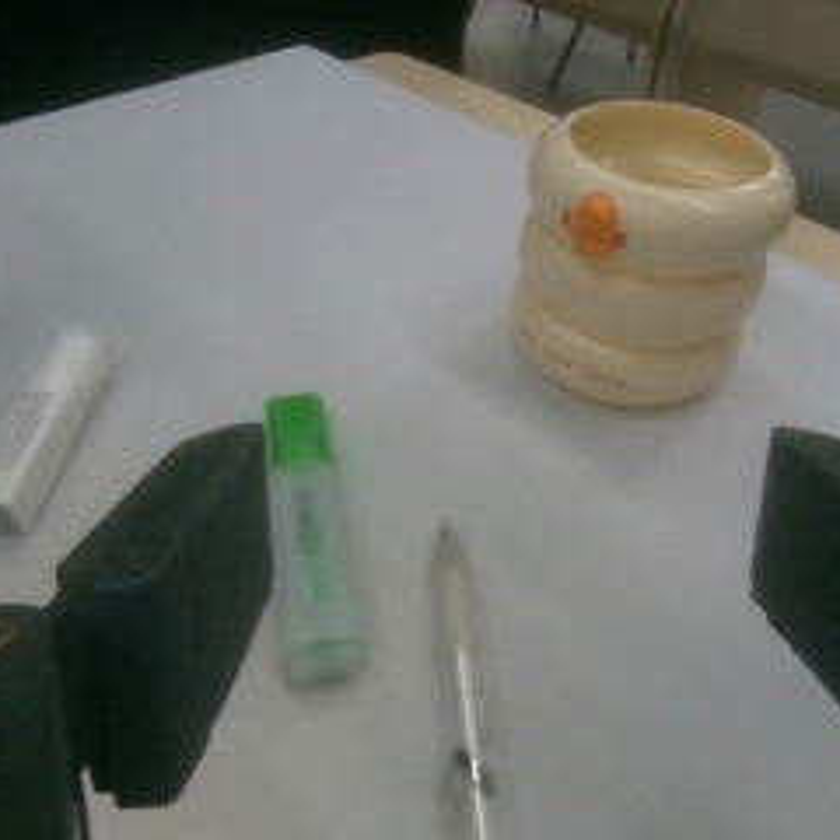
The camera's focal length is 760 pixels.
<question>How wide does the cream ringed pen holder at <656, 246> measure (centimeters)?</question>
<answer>Roughly 9.7cm.</answer>
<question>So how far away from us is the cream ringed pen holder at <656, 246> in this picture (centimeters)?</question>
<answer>The depth is 26.6cm.</answer>
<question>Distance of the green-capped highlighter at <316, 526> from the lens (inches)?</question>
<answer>The green-capped highlighter at <316, 526> sits about 10.0in away.</answer>
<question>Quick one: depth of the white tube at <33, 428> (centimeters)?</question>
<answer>That's 27.1cm.</answer>
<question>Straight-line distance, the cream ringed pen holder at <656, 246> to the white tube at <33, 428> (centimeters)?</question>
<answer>It comes to 23.1cm.</answer>
